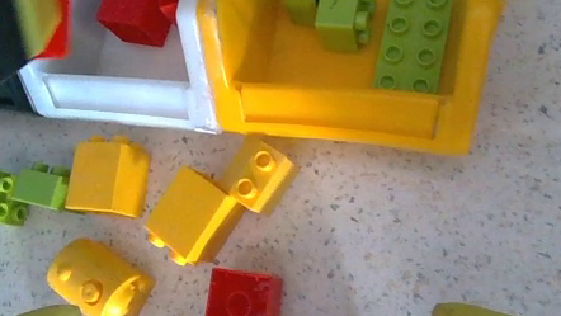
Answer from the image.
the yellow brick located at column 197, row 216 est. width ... 0.041 m
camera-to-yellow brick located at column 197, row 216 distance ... 0.248 m
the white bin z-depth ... 0.270 m
